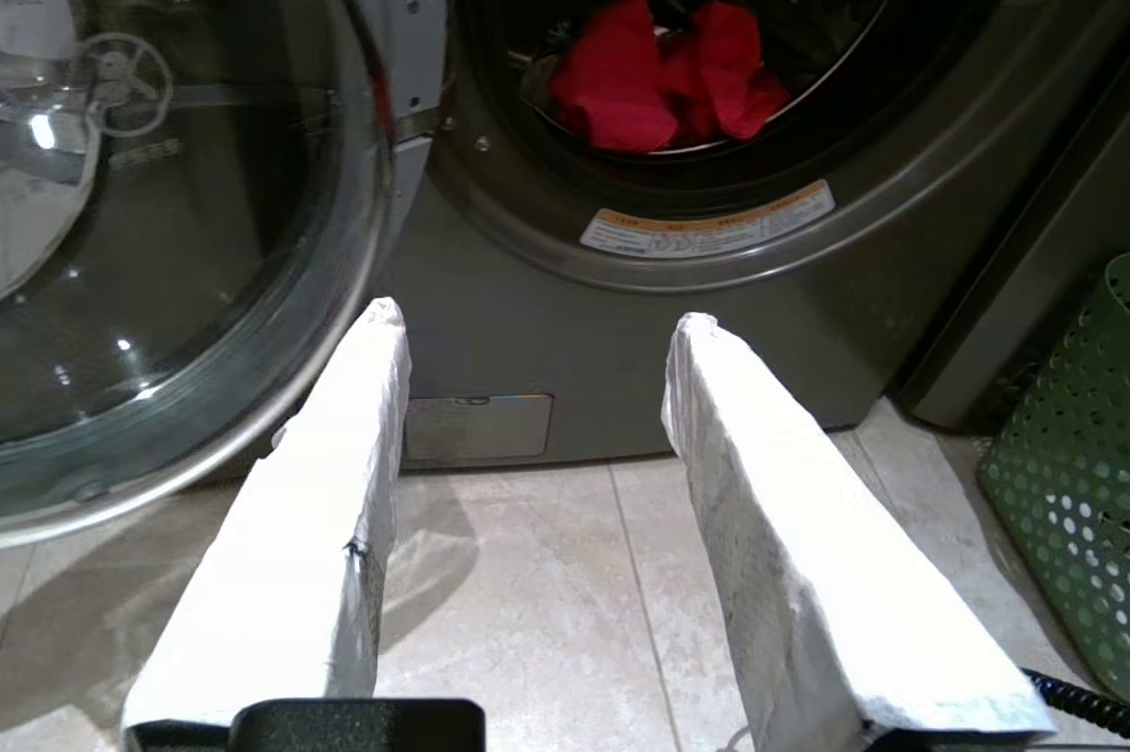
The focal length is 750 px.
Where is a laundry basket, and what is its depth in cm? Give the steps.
Pixel: (1093, 464)
Endpoints: (1091, 298), (1091, 669)
Apparent span = 669 - 298 = 371 px
True span ≈ 36.8 cm
Distance from the camera = focal length * true span / apparent span = 750 * 36.8 / 371 = 74.4 cm
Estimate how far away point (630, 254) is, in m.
0.698
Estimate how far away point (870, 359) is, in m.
0.842
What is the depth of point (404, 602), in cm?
78.4
